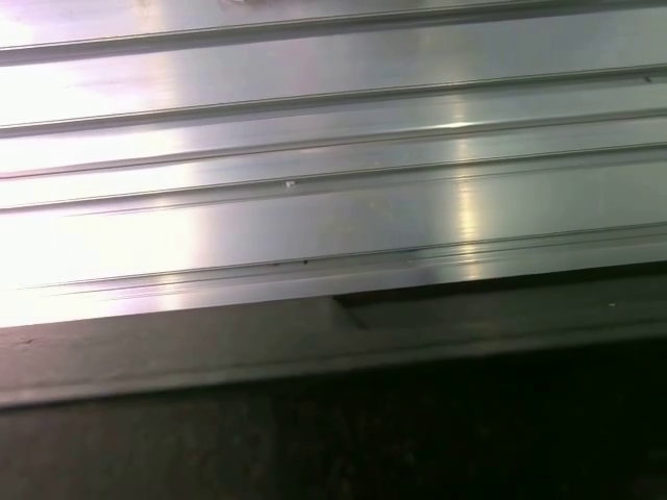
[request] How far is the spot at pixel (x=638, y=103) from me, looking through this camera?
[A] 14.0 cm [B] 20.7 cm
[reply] [B]
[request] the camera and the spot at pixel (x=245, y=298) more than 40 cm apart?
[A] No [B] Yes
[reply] [A]
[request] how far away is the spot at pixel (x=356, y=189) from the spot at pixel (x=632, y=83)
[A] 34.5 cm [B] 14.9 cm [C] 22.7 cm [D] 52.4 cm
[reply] [B]
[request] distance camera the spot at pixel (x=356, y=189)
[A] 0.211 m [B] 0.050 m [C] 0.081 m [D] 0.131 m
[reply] [A]
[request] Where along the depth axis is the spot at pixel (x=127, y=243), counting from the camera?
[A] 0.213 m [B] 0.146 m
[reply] [A]
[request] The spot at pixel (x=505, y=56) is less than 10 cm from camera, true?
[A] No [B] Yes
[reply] [A]
